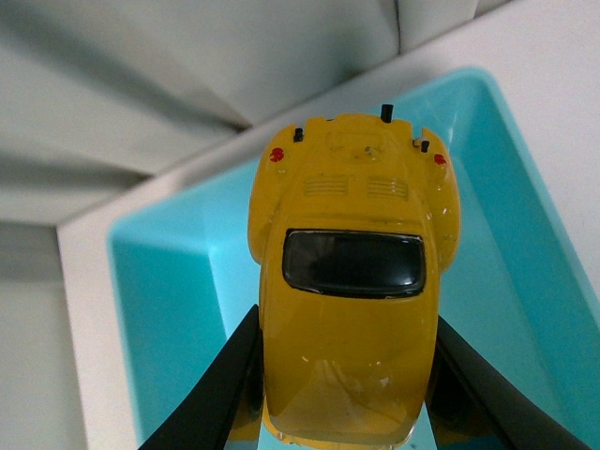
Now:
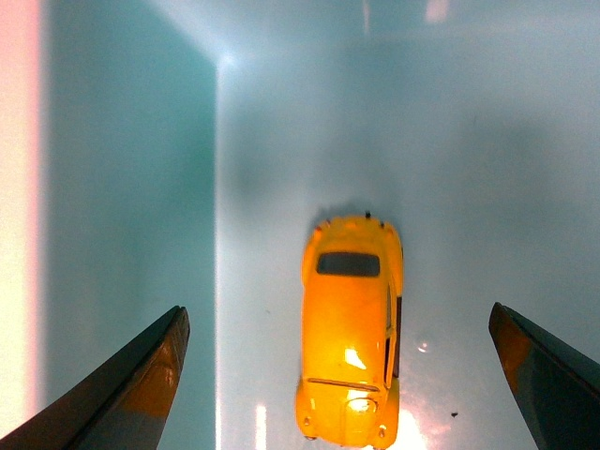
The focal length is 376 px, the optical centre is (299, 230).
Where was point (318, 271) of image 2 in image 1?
moved
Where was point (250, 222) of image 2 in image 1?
hidden
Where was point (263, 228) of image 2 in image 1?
hidden
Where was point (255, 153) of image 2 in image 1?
hidden
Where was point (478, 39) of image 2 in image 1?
hidden
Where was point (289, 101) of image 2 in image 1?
hidden
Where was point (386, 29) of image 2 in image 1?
hidden
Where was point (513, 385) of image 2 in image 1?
on the gripper
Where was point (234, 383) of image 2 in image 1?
out of view
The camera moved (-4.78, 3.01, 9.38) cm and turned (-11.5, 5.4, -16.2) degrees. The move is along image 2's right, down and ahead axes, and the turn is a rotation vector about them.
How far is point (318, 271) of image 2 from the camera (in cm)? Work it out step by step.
Same point in image 1: it moved, so can't triangulate
Estimated depth ≈ 15.4 cm
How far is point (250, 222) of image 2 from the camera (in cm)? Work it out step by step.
Same point in image 1: hidden, so can't triangulate
Estimated depth ≈ 19.3 cm
